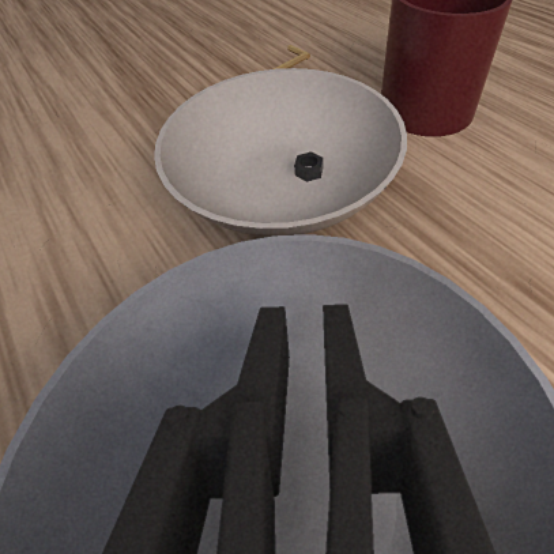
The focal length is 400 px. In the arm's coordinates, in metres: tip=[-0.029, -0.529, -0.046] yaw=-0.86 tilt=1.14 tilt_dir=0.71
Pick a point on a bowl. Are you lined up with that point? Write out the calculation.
Bowl: pixel (202, 358)
Going straight down, the gripper lands at: (311, 384)
Gap right in the image ≈ -0.043 m
Gap up in the image ≈ 0.008 m
Image right, in the arm's axes = (cos(yaw), sin(yaw)) = (cos(-0.86), sin(-0.86)) = (0.652, -0.758)
Image up, in the arm's axes = (-sin(yaw), cos(yaw)) = (0.758, 0.652)
Move = gap right × image right + gap up × image up = -0.043 × (0.652, -0.758) + 0.008 × (0.758, 0.652) = (-0.022, 0.038) m
New position = tip + move = (-0.029, -0.529) + (-0.022, 0.038) = (-0.051, -0.491) m
Distance to move = √((-0.022)² + 0.038²) = 0.044 m
Lined up (within 0.02 m)? 0.044 ≥ 0.02, so no
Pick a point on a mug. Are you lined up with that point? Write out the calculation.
Mug: pixel (441, 46)
Going straight down, the gripper lands at: (311, 384)
Gap right in the image ≈ 0.077 m
Gap up in the image ≈ 0.165 m
Image right, in the arm's axes = (cos(yaw), sin(yaw)) = (cos(-0.86), sin(-0.86)) = (0.652, -0.758)
Image up, in the arm's axes = (-sin(yaw), cos(yaw)) = (0.758, 0.652)
Move = gap right × image right + gap up × image up = 0.077 × (0.652, -0.758) + 0.165 × (0.758, 0.652) = (0.175, 0.049) m
New position = tip + move = (-0.029, -0.529) + (0.175, 0.049) = (0.146, -0.480) m
Distance to move = √(0.175² + 0.049²) = 0.182 m
Lined up (within 0.02 m)? 0.182 ≥ 0.02, so no
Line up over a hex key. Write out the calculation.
Hex key: pixel (297, 59)
Going straight down, the gripper lands at: (311, 384)
Gap right in the image ≈ -0.009 m
Gap up in the image ≈ 0.267 m
Image right, in the arm's axes = (cos(yaw), sin(yaw)) = (cos(-0.86), sin(-0.86)) = (0.652, -0.758)
Image up, in the arm's axes = (-sin(yaw), cos(yaw)) = (0.758, 0.652)
Move = gap right × image right + gap up × image up = -0.009 × (0.652, -0.758) + 0.267 × (0.758, 0.652) = (0.197, 0.181) m
New position = tip + move = (-0.029, -0.529) + (0.197, 0.181) = (0.168, -0.348) m
Distance to move = √(0.197² + 0.181²) = 0.268 m
Lined up before the move (within 0.02 m)? 0.268 ≥ 0.02, so no
